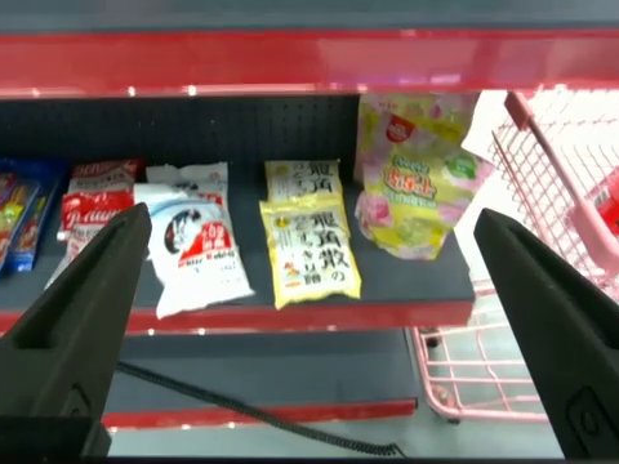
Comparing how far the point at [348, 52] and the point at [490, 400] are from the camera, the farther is the point at [490, 400].
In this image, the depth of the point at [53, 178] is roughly 698 millimeters.
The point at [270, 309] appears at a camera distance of 591 millimeters.
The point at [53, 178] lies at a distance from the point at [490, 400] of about 1032 millimeters.
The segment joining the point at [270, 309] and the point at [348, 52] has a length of 394 millimeters.
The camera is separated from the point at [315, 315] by 603 millimeters.
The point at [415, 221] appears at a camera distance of 609 millimeters.
